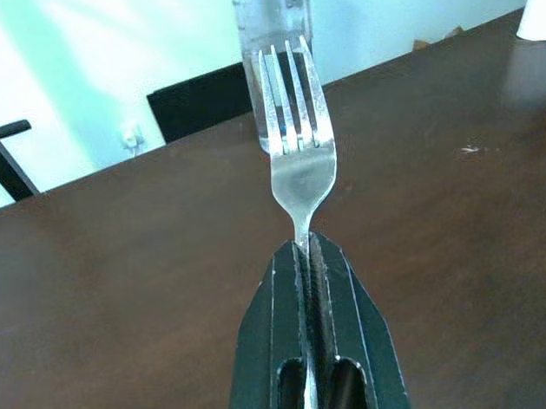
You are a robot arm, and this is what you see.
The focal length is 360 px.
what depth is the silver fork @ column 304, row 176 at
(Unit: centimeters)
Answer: 13.1 cm
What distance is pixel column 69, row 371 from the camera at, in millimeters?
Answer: 242 mm
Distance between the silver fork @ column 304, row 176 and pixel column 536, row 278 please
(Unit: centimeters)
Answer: 19.4 cm
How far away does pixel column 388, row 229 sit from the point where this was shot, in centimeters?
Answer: 28.3 cm
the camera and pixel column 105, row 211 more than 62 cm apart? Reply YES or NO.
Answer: NO
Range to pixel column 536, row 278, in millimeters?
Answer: 228 mm
